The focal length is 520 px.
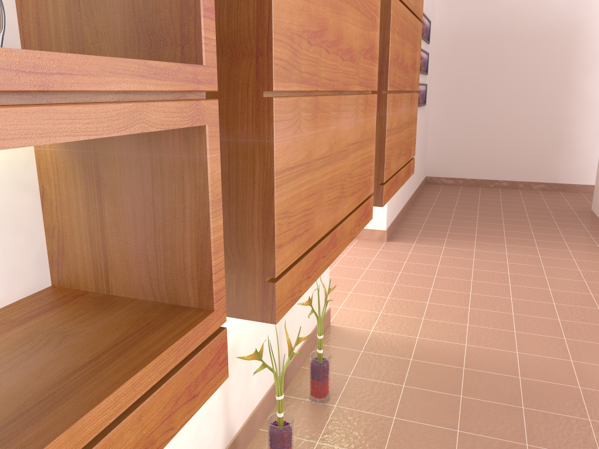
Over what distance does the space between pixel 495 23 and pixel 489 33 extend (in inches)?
4.9

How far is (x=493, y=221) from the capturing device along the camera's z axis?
5056 millimetres

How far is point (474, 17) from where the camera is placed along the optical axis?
643cm

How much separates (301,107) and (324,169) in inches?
8.5

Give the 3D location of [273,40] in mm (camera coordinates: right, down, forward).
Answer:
(-44, -308, 869)

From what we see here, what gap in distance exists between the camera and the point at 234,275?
1.00 metres

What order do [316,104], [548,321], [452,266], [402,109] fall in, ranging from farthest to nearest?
[452,266]
[548,321]
[402,109]
[316,104]

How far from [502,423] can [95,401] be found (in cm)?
185

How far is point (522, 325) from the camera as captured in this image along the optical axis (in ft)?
9.24

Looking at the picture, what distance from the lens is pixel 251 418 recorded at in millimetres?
1868

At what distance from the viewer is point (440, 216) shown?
17.2 feet

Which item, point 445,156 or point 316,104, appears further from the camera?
point 445,156

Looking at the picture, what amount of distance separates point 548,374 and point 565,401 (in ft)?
0.70

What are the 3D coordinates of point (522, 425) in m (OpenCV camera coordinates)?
(0.85, 0.77, 1.97)

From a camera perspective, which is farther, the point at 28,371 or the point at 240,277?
the point at 240,277

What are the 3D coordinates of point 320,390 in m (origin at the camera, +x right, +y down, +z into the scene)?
(0.09, 0.67, 2.09)

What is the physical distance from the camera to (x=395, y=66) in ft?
6.51

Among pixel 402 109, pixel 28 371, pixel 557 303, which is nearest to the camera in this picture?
pixel 28 371

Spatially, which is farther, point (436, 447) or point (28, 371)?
point (436, 447)

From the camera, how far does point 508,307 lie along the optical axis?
10.0 ft

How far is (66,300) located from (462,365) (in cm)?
204

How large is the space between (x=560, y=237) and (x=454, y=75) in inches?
117

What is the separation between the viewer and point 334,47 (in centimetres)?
120
